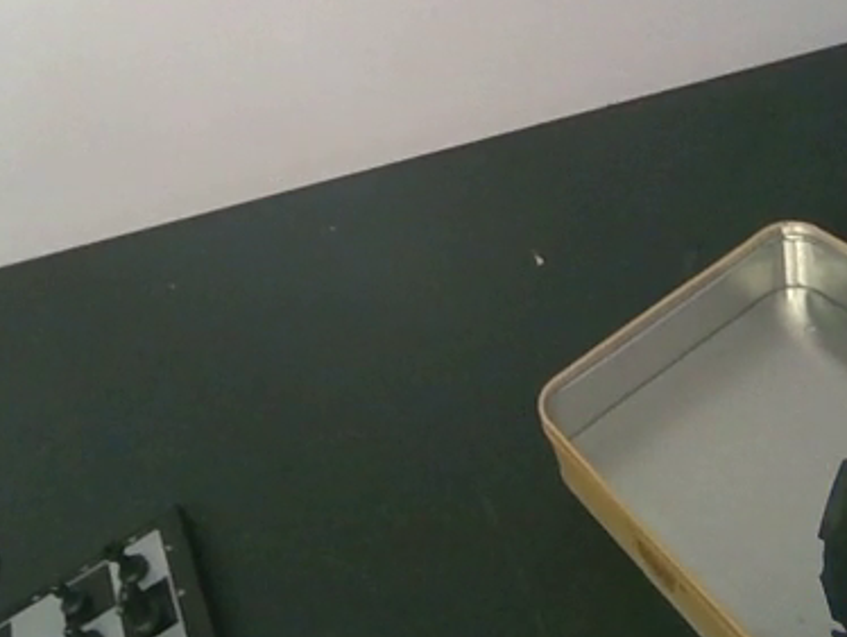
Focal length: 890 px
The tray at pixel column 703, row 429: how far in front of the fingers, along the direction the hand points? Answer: 30 cm.
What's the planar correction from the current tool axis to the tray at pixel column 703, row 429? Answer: 16 cm right, then 23 cm down.
